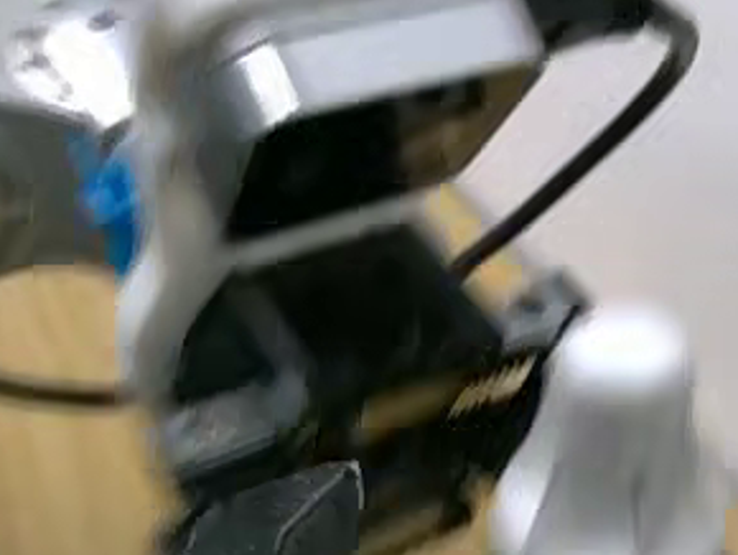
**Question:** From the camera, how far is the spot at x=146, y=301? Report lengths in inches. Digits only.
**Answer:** 7.0

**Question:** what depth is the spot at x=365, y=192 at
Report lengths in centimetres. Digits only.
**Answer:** 15.7

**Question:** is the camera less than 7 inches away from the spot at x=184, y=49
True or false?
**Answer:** true

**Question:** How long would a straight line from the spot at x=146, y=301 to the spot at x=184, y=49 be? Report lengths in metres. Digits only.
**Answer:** 0.060

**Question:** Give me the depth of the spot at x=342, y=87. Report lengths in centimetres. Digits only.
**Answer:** 12.3

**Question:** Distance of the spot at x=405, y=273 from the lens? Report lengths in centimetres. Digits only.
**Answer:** 17.4

